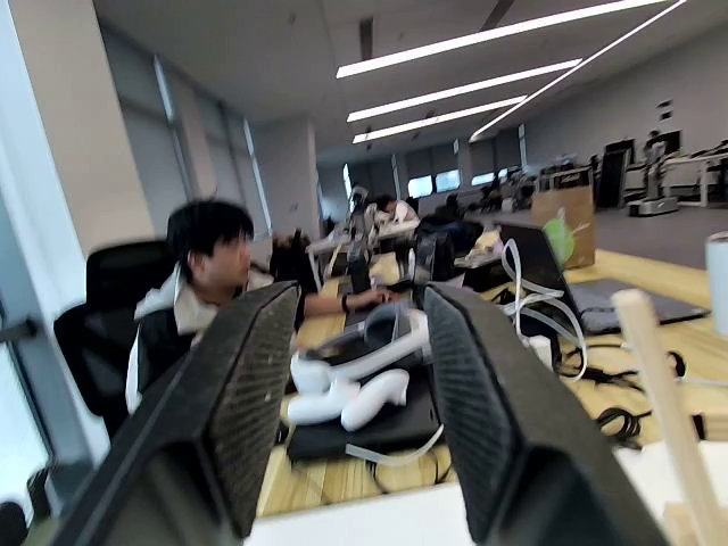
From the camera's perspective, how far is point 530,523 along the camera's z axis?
5.3 cm

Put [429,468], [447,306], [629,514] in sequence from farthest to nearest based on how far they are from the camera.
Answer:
[429,468] → [447,306] → [629,514]

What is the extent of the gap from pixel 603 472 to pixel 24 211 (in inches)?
65.04

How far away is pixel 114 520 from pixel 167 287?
0.961 m

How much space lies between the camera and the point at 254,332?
70mm

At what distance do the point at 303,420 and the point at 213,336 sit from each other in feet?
1.949

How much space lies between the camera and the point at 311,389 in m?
0.638

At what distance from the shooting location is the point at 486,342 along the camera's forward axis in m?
0.064

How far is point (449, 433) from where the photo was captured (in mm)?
77

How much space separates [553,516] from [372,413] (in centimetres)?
54.8

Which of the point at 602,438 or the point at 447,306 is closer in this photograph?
the point at 602,438

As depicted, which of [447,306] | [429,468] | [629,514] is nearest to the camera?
[629,514]

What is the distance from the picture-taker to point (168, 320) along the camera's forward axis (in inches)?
33.76

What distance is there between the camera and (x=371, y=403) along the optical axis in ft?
1.894

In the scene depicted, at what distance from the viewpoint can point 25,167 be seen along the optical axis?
115.8 cm

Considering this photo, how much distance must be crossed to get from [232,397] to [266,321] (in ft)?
0.064

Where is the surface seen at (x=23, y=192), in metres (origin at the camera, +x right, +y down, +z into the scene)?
(-1.150, -0.301, 1.164)

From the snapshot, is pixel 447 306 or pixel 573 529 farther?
pixel 447 306

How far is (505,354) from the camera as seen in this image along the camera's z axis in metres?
0.062

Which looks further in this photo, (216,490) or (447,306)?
(447,306)

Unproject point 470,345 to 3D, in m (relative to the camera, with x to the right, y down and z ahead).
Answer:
(0.021, 0.012, 0.066)

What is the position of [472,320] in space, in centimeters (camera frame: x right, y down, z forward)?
(2.3, 0.8, 7.0)

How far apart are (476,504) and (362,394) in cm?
55.3
